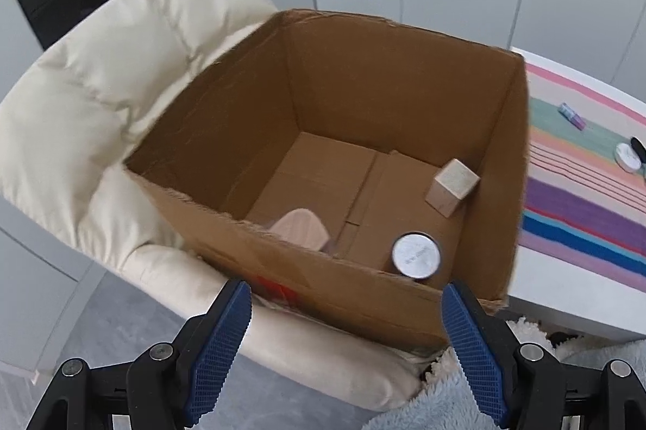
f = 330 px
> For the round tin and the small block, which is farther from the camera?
The small block
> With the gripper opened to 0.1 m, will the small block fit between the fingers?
Yes
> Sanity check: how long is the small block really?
0.069 m
